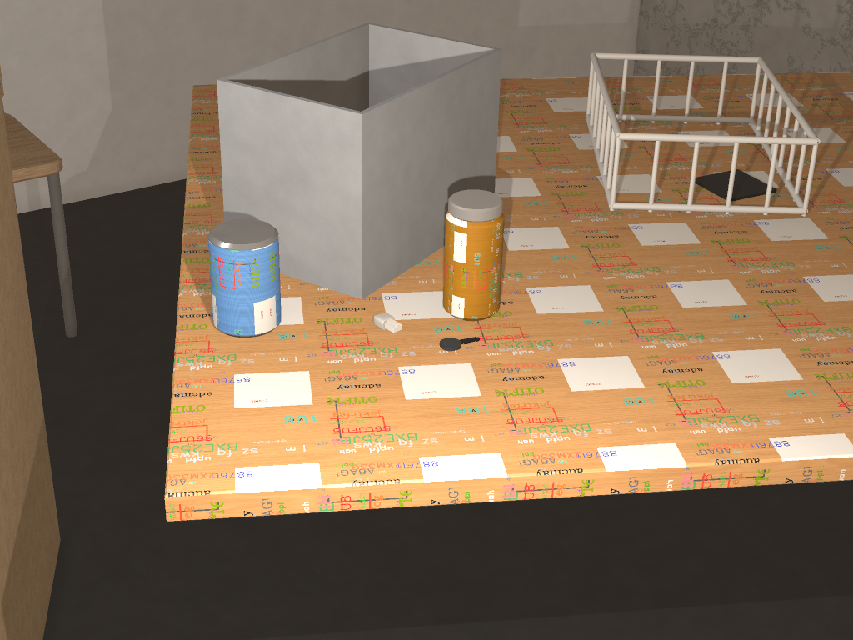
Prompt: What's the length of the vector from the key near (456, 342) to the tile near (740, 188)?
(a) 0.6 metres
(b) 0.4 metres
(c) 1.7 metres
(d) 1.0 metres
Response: a

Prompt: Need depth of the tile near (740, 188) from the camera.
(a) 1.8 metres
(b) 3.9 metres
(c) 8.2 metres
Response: a

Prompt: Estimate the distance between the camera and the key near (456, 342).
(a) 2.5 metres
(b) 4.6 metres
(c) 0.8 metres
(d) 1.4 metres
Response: d

